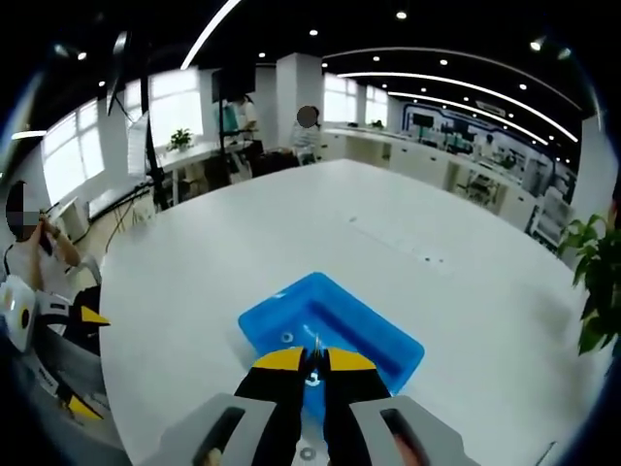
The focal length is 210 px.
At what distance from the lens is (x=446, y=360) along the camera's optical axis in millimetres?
197

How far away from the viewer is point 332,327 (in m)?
0.250

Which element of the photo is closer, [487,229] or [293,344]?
[293,344]

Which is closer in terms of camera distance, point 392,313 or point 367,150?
point 392,313

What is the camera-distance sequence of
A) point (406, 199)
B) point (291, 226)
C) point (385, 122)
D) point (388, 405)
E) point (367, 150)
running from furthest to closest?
point (385, 122) > point (367, 150) > point (406, 199) > point (291, 226) > point (388, 405)

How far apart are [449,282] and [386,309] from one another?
0.149m

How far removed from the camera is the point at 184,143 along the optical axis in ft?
7.293

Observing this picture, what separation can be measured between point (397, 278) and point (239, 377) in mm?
281

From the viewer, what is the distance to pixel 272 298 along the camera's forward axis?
0.226 meters

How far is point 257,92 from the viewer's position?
3373 millimetres

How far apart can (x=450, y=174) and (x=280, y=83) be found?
3563 mm

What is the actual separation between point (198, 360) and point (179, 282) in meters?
0.163

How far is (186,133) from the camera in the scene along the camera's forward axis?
2.182 meters

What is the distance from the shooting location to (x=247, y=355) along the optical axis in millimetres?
216

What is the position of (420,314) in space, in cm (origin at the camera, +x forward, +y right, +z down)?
(26.3, 16.0, 9.5)

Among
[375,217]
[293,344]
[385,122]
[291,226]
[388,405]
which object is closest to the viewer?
[388,405]

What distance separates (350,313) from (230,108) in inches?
71.96

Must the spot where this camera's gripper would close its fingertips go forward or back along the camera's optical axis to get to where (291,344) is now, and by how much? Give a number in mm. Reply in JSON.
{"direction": "forward", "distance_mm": 105}

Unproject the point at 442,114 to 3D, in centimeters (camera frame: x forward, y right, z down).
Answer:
(411.1, 381.7, -397.2)

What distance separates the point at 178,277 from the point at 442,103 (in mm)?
7101

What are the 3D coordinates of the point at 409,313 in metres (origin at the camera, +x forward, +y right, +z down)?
(0.266, 0.142, 0.092)

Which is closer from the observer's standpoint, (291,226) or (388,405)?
(388,405)

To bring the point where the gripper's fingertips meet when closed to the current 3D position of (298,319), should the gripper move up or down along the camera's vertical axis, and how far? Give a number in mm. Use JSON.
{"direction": "down", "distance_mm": 30}

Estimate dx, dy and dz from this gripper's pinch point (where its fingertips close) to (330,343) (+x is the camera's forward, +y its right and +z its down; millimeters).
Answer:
(107, 18, 52)

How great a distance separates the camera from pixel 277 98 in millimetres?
3384

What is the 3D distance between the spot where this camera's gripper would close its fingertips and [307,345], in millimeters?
118

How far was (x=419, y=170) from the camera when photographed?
6.977ft
